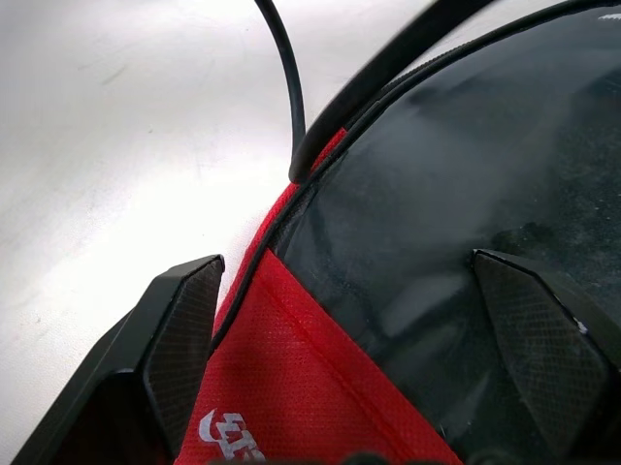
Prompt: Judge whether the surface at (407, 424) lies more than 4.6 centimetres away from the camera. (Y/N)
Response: Y

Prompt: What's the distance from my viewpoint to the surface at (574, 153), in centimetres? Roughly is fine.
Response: roughly 11 centimetres

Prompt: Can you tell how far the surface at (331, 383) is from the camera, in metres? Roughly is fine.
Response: roughly 0.09 metres

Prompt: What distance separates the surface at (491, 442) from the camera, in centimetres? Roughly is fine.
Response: roughly 9 centimetres

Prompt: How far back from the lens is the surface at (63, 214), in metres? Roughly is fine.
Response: roughly 0.16 metres

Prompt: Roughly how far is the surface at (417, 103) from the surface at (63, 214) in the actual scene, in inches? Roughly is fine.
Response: roughly 6 inches

